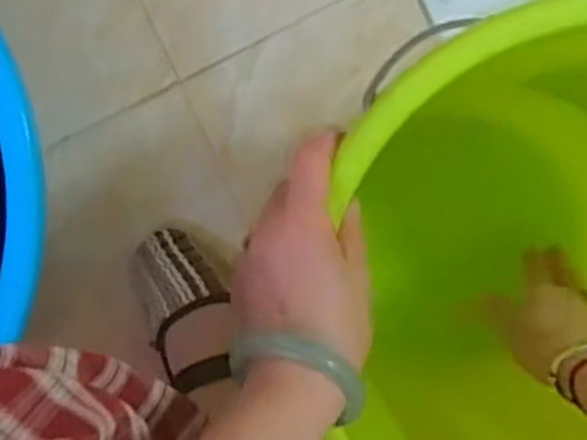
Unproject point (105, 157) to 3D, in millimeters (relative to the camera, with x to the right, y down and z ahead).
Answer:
(-169, -56, 719)

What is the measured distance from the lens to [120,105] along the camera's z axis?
2.328ft

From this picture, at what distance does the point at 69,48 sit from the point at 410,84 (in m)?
0.388

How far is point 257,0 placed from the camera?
0.702 m

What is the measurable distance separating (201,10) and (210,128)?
101mm

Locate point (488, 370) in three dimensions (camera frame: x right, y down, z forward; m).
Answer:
(0.153, 0.122, 0.688)

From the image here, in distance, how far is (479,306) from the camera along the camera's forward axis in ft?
2.266

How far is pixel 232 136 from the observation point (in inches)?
27.79

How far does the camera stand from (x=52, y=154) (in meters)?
0.713

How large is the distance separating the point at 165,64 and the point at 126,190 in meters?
0.118

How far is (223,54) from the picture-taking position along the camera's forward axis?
70.2 centimetres

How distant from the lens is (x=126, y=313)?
2.432 feet

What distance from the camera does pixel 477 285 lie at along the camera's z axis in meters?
0.690

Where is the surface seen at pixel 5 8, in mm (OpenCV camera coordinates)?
(-255, -187, 702)

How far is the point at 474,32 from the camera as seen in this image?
1.410 feet

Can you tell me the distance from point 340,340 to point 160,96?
387mm
